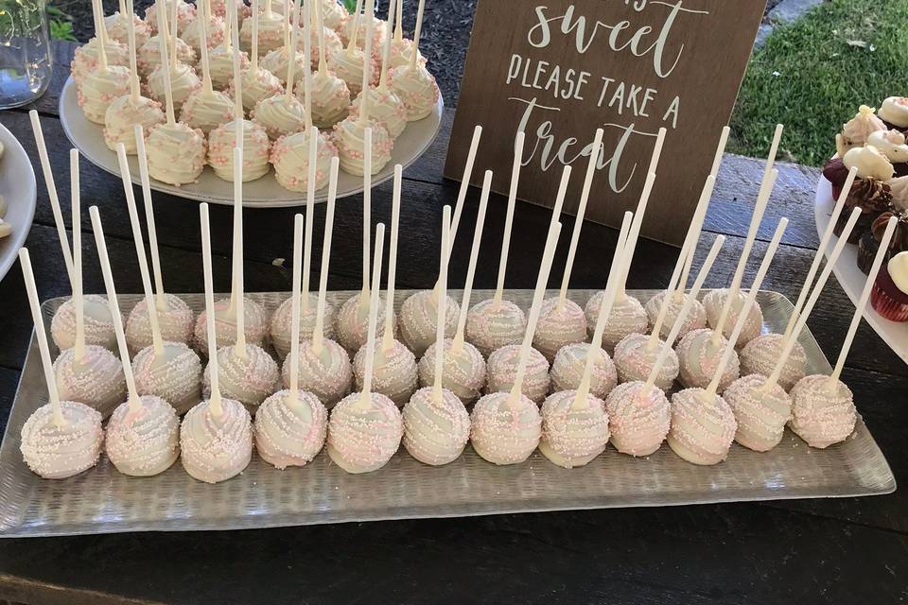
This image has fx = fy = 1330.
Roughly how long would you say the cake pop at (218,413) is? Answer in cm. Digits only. 15.7
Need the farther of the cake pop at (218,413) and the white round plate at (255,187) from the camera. white round plate
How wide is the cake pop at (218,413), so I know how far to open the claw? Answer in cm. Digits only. 3.3
